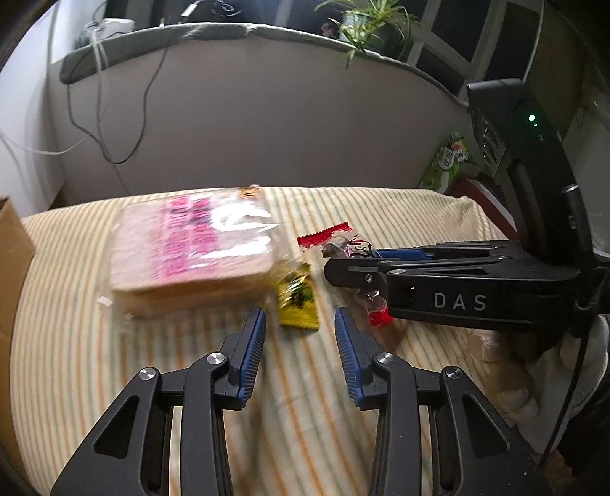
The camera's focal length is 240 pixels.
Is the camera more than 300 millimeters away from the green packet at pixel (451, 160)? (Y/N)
Y
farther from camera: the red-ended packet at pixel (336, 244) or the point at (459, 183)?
point at (459, 183)
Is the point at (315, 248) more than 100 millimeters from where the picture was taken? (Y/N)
Y
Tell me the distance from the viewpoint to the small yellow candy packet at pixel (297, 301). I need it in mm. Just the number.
147
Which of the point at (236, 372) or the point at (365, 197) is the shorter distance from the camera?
point at (236, 372)
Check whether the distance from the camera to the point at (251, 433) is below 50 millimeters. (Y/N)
N
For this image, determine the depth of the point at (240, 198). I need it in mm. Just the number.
156
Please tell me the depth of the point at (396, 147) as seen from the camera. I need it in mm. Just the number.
654
